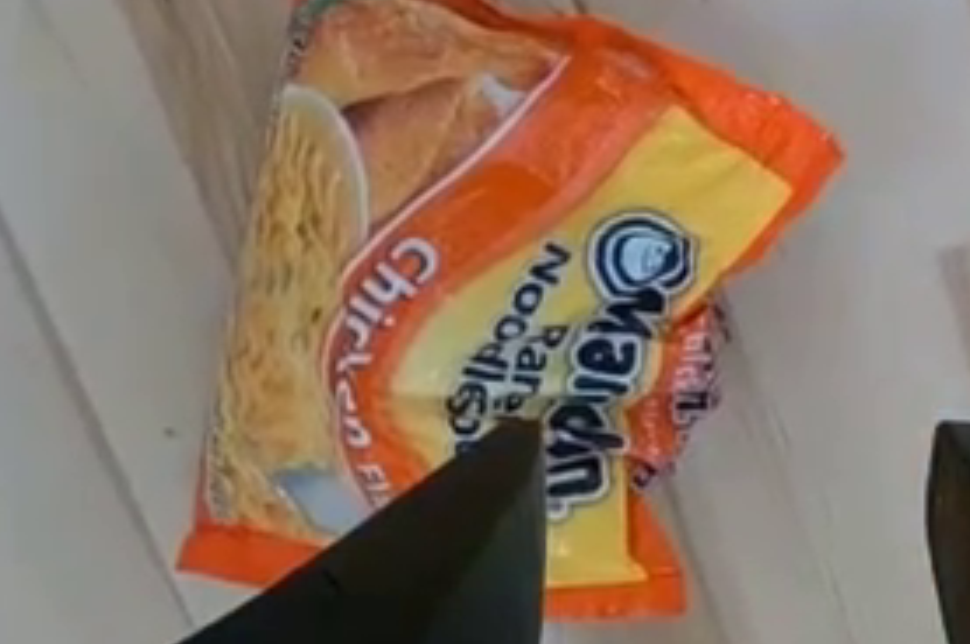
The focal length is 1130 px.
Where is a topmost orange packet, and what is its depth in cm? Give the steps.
Location: (527, 173)
Opposite edges: (250, 230), (720, 326)
Size in pixels = √((720 − 250)² + (326 − 230)²) = 480 px
Actual size ≈ 9.7 cm
Distance = focal length × actual size ÷ size in pixels = 1130 × 9.7 ÷ 480 = 22.8 cm
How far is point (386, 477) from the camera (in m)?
0.22
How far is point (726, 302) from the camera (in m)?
0.26
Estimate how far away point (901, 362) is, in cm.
26.8
